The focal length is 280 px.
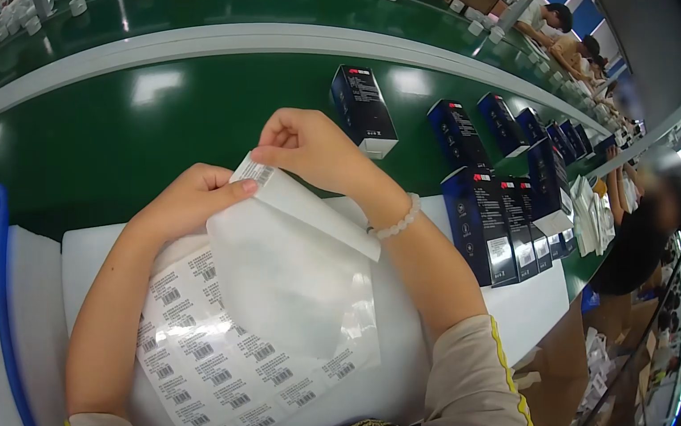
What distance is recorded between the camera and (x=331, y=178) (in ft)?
0.823

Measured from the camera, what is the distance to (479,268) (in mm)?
329

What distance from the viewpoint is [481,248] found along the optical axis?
32.9 centimetres

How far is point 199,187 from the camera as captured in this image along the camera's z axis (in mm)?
237

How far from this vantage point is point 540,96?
92.5 centimetres

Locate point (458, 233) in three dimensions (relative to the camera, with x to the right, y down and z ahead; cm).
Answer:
(17.1, 3.0, 36.9)

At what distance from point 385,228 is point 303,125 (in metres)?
0.124

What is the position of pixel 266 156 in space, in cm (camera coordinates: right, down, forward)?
(-7.3, -5.6, 26.2)

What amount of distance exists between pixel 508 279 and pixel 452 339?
13.7cm

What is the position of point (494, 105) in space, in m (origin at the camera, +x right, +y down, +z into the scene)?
(0.412, -0.275, 0.599)

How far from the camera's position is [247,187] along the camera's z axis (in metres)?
0.253

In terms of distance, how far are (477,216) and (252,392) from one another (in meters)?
0.340

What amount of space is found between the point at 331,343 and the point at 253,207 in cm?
16.4

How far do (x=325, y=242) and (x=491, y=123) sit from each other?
590 millimetres

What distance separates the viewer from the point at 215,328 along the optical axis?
230mm

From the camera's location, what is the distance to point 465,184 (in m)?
0.353

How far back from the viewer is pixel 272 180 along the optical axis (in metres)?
0.274
